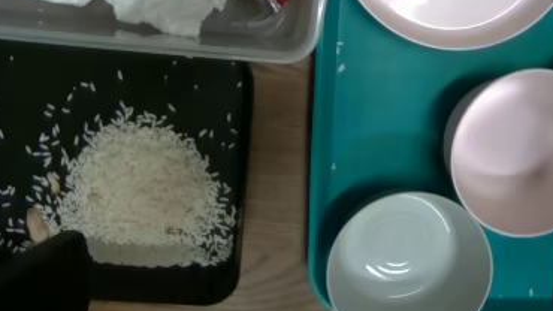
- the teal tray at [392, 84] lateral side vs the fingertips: right
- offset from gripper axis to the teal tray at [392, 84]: 5.2 cm right, then 9.2 cm down
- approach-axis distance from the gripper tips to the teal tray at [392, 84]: 26.9 cm
